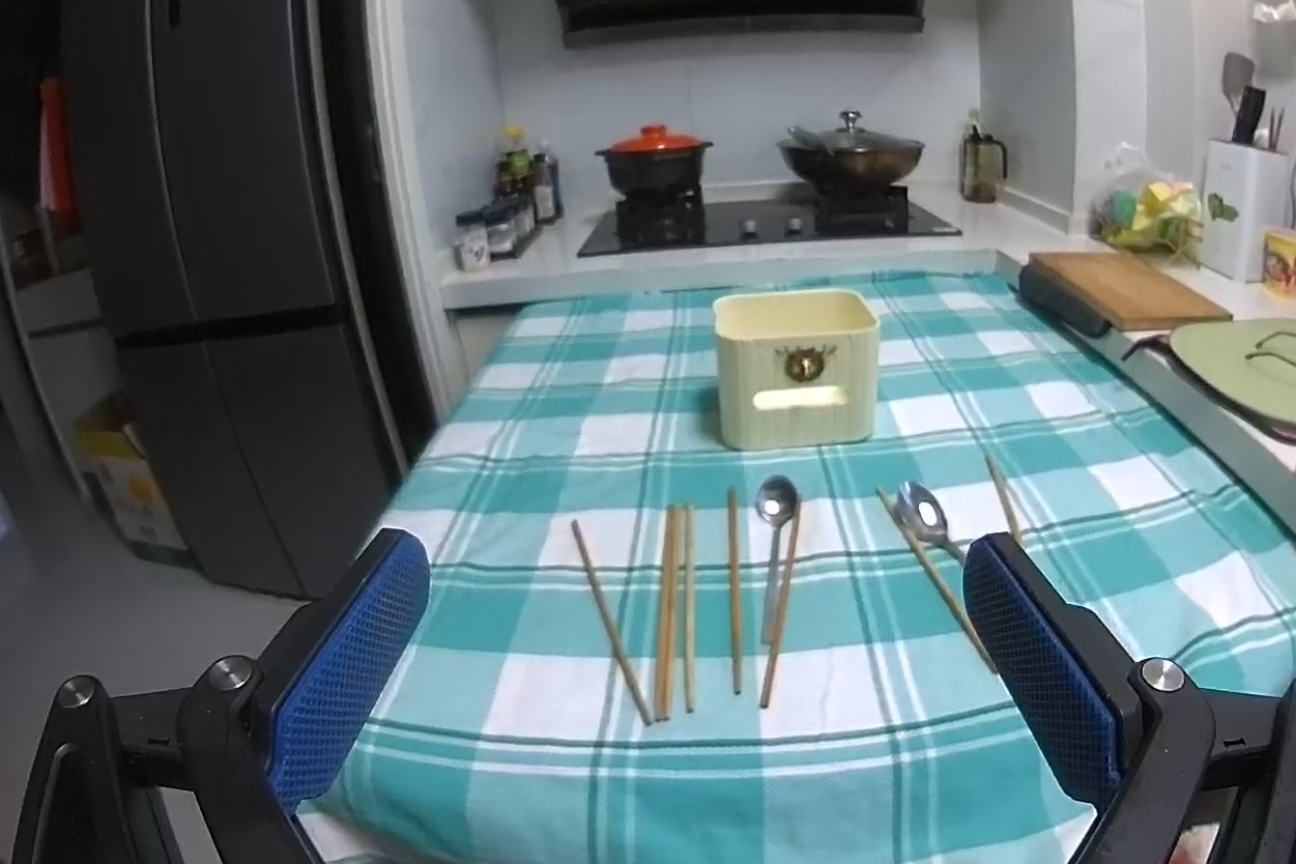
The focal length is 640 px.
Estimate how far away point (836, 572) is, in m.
0.468
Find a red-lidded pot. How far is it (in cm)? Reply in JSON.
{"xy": [659, 162], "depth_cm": 125.7}
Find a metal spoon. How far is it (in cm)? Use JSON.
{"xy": [775, 502], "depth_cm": 54.0}
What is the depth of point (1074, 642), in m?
0.072
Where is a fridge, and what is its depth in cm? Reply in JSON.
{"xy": [222, 274], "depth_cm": 104.4}
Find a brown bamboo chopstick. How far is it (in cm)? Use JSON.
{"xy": [596, 586], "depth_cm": 47.5}
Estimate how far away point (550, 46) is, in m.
1.462
